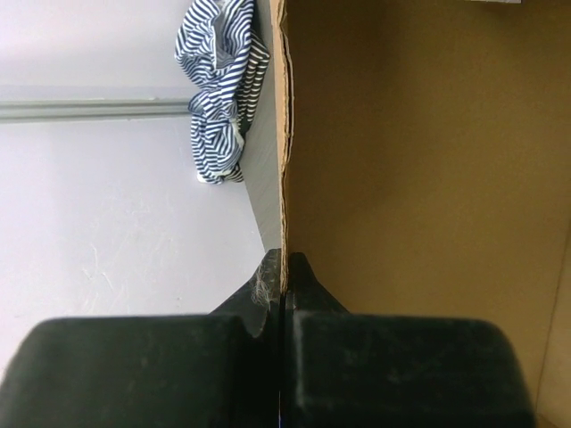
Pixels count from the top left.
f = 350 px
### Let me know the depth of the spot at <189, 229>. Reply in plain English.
I'd estimate 71.1 cm.

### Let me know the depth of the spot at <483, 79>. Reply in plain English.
I'd estimate 15.8 cm.

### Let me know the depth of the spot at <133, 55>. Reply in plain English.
I'd estimate 64.7 cm.

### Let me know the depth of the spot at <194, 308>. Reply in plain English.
I'd estimate 65.4 cm.

